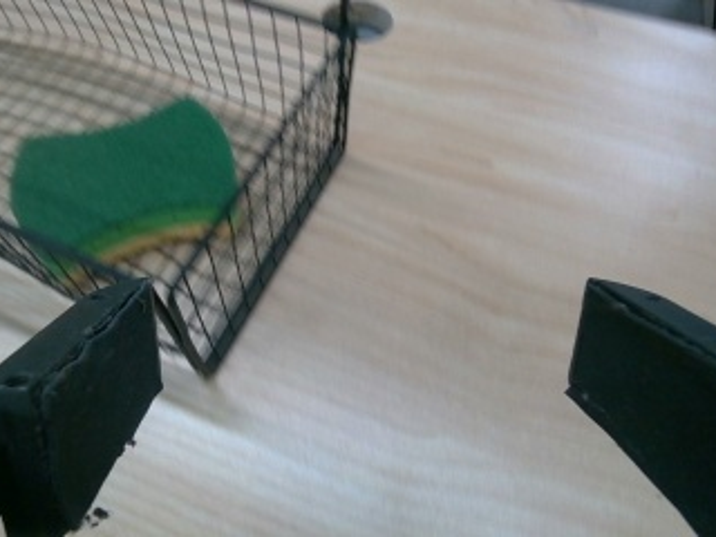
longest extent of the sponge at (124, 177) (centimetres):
10.1
